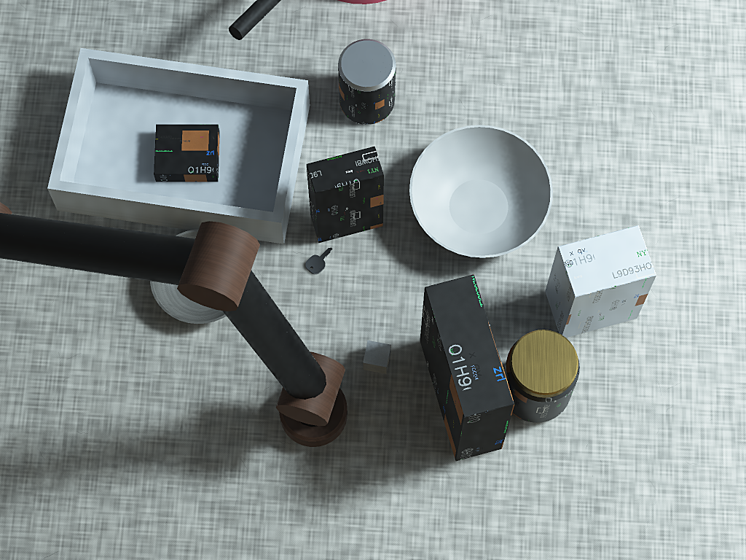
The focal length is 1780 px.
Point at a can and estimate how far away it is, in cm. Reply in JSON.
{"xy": [366, 81], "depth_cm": 225.6}
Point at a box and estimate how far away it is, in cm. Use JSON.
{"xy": [465, 367], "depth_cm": 202.8}
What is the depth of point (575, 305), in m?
2.137
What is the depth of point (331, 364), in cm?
209.3
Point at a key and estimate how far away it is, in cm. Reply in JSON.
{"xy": [317, 262], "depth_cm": 228.7}
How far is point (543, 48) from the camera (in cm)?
239.4
